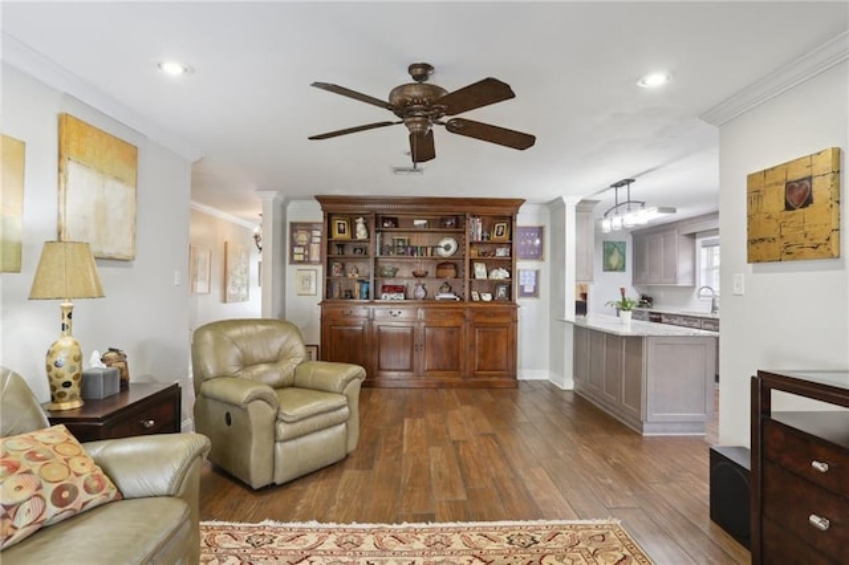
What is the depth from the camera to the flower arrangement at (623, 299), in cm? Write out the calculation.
Edge pixels: (618, 289), (639, 305)
True size across the line of sight ≈ 26.4 cm
Size in pixels = √((639 - 618)² + (305 - 289)²) = 26 px
Focal length ≈ 430 px
Depth = focal length × true size / size in pixels = 430 × 26.4 / 26 = 436.6 cm
